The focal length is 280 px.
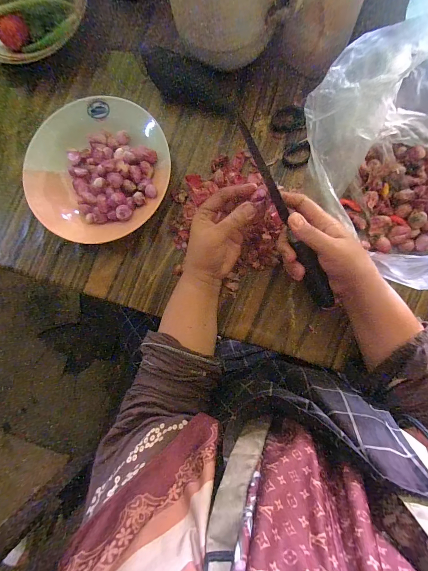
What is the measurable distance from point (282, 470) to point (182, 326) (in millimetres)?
185

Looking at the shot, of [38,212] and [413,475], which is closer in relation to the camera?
[413,475]

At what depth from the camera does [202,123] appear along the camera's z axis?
0.404 meters

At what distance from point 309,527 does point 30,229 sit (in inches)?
18.97

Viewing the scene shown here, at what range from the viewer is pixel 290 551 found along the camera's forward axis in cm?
15.8

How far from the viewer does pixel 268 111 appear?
0.393 metres

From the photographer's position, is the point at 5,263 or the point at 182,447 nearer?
the point at 182,447

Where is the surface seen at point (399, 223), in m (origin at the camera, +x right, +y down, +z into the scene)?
(0.235, -0.078, 0.350)

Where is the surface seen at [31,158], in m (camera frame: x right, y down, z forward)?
(-0.256, -0.178, 0.389)

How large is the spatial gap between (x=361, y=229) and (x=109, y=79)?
1.465 feet

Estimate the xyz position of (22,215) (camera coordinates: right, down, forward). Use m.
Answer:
(-0.293, -0.107, 0.424)

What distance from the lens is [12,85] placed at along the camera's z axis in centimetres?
44.6

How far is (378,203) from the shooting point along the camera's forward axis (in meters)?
0.358

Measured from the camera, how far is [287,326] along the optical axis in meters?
0.380

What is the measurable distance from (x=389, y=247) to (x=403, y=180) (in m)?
0.086

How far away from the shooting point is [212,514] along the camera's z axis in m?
0.192

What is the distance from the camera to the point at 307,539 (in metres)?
0.167

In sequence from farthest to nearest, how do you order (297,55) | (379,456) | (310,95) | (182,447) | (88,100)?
1. (88,100)
2. (297,55)
3. (310,95)
4. (182,447)
5. (379,456)

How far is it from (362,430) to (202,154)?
0.386m

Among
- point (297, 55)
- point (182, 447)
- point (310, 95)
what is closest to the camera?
point (182, 447)

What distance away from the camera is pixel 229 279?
0.388 meters

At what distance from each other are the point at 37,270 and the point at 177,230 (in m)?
0.216

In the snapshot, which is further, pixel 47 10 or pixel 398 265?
pixel 47 10
